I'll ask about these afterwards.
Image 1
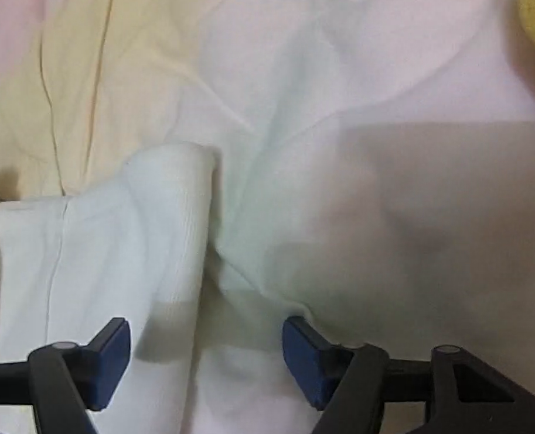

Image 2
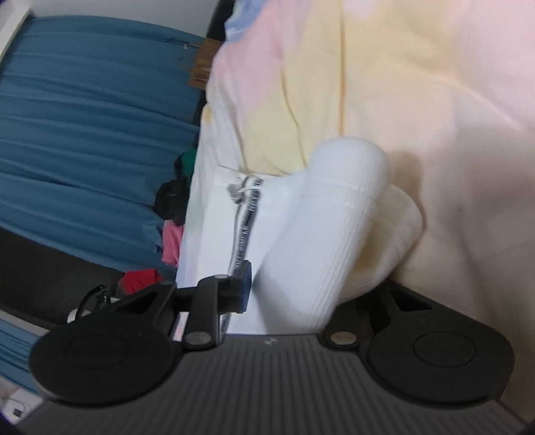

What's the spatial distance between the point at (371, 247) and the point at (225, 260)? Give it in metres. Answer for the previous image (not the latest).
Approximately 0.061 m.
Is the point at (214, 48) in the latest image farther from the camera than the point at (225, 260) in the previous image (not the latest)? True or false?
True.
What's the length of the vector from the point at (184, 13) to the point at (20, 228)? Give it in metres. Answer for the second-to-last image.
Approximately 0.180 m.
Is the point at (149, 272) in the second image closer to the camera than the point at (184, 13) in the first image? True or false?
False.
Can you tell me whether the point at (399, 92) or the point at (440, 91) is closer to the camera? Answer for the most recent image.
The point at (440, 91).
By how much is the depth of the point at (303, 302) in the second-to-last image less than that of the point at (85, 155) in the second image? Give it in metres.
1.054 m.
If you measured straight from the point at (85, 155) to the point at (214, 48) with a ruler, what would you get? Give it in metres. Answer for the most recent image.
Approximately 1.023 m.
